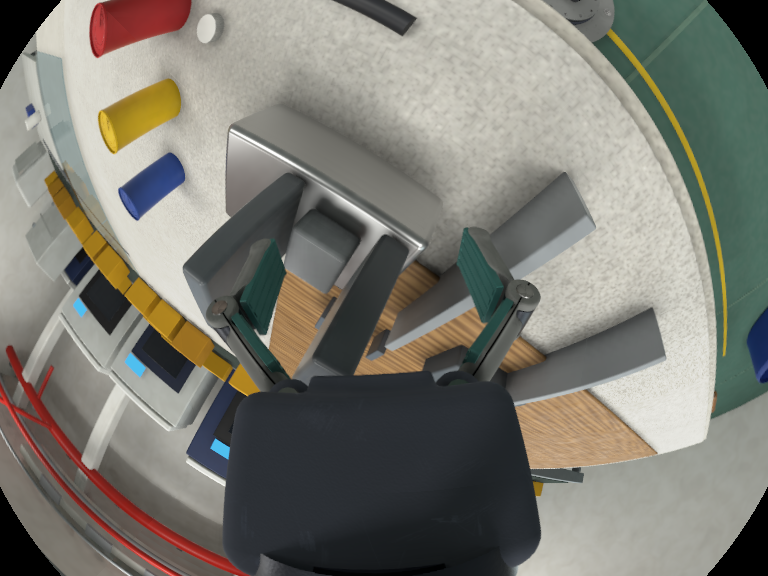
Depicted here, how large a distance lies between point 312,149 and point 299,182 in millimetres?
35

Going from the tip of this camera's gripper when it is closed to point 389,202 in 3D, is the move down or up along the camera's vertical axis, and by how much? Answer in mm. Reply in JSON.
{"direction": "up", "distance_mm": 45}

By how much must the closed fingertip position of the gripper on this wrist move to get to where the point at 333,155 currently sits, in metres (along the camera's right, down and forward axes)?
(-0.034, -0.087, 0.056)

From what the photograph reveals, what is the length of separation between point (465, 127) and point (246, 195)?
0.203m

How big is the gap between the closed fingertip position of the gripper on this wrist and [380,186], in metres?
0.087

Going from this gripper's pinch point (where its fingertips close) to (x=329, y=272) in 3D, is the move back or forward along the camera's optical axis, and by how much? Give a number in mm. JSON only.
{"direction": "forward", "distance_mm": 70}

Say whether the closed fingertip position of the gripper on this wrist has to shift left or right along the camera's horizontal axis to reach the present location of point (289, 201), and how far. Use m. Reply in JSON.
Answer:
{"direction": "left", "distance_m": 0.060}

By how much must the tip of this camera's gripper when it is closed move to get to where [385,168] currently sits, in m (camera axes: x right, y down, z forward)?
(0.009, -0.085, 0.078)

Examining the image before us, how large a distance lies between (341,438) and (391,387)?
18 mm

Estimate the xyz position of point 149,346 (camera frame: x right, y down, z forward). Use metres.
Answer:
(-3.345, 0.834, 2.586)

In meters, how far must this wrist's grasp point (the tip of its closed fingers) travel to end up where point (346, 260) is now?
0.059

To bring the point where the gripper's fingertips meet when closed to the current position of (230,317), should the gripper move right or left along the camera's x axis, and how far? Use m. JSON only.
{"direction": "left", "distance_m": 0.052}

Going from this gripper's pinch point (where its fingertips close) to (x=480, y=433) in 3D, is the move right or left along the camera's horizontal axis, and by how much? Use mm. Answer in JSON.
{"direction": "right", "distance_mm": 28}

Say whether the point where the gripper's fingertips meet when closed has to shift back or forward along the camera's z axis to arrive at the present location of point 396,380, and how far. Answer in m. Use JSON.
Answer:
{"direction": "back", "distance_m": 0.072}

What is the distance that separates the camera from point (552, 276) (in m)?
0.240

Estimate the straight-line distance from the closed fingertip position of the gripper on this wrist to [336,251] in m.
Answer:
0.060

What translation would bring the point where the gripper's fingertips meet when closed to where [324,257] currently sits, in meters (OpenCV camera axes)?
(-0.037, -0.002, 0.057)

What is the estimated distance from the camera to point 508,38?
4.11 inches

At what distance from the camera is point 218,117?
0.226 m

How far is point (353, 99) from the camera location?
18.1 cm
